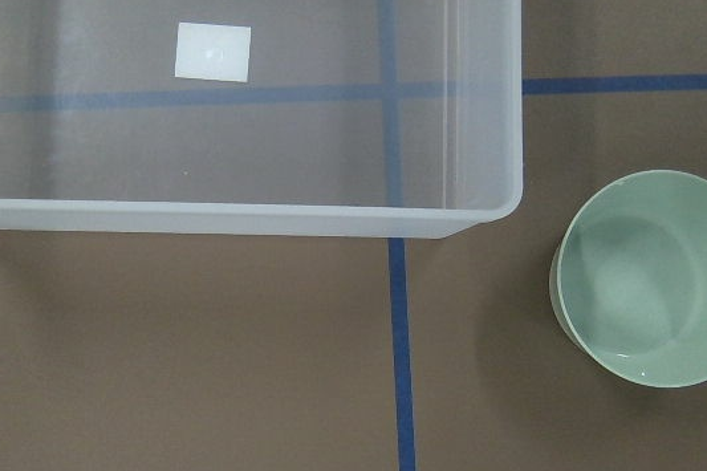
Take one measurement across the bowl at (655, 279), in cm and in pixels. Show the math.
Physical span ≈ 12.5 cm
Edges: (656, 170), (656, 386)
Span in the image = 386 - 170 = 216 px
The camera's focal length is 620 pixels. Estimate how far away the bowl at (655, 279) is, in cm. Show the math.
Depth = focal length · physical span / span in the image = 620 · 12.5 / 216 = 35.9 cm
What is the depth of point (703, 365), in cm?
35.6
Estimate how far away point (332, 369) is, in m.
0.379
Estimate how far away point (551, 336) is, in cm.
38.3
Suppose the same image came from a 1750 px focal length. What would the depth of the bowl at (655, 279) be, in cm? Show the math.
Depth = focal length · physical span / span in the image = 1750 · 12.5 / 216 = 101.3 cm
